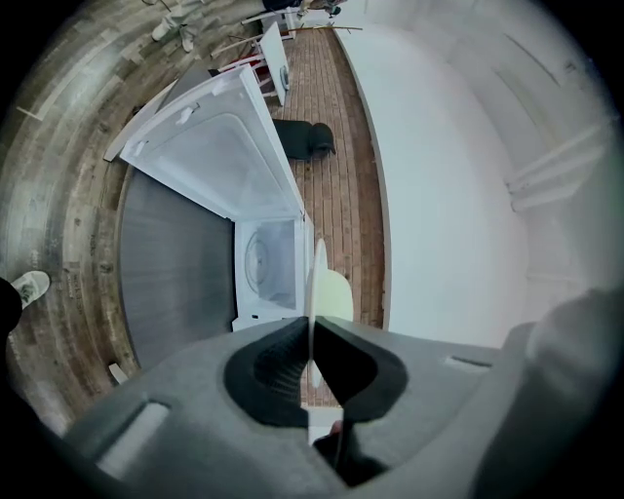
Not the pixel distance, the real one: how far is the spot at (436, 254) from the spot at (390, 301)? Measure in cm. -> approx 39.6 centimetres
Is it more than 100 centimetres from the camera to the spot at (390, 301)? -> No.
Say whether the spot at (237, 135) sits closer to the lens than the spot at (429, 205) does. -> Yes.
